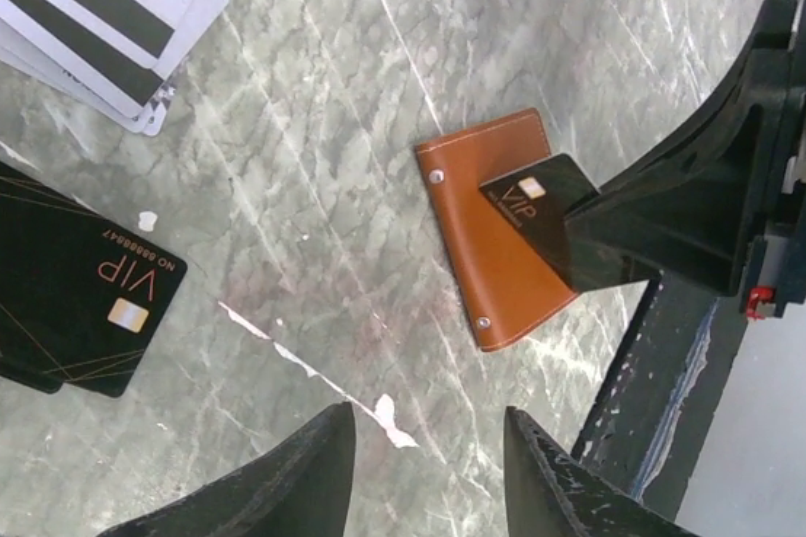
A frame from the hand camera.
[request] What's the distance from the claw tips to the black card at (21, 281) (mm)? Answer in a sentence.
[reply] Distance from the claw tips to the black card at (21, 281) is estimated at 143 mm.
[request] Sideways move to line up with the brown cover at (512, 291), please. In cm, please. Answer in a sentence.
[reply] Measured sideways from the fingers, the position of the brown cover at (512, 291) is 3.4 cm to the right.
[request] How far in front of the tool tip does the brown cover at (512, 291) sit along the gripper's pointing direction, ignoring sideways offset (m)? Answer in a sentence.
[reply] For the fingertips to be even with the brown cover at (512, 291), the arm must advance 0.142 m.
